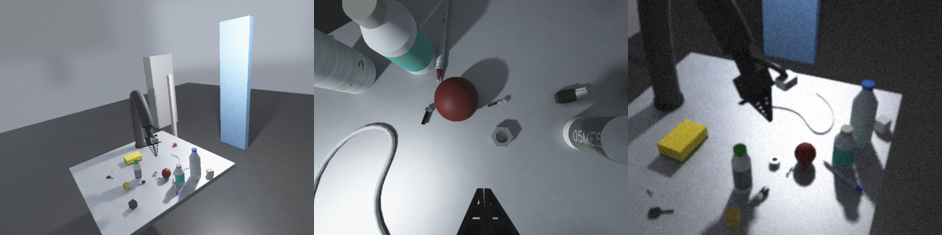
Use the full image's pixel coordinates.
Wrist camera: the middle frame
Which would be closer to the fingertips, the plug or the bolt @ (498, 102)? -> bolt
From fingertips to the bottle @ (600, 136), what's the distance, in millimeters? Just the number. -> 116
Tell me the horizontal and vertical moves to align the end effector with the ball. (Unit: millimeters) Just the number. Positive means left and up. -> (26, 51)
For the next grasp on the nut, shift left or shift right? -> right
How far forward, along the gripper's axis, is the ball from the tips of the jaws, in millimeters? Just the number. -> 76
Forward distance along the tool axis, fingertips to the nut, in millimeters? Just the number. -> 88
